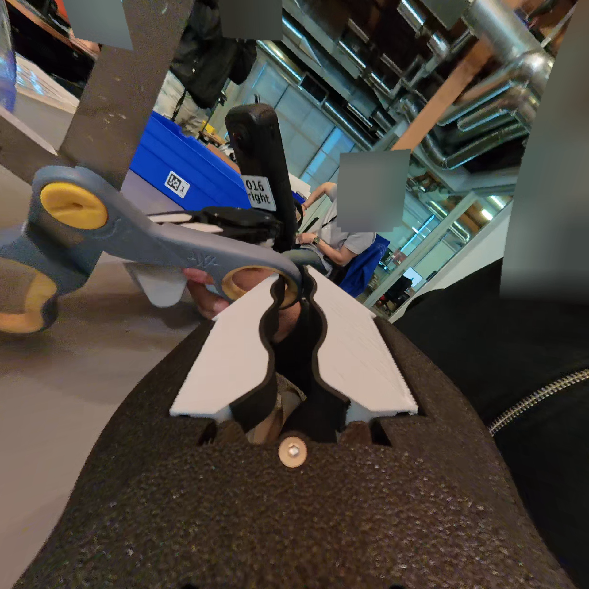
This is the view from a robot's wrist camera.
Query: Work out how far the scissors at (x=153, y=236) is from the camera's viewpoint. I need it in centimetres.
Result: 10.6
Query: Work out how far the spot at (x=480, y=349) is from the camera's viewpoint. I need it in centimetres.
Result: 21.3
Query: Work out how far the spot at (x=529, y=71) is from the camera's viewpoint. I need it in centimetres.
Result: 174.4
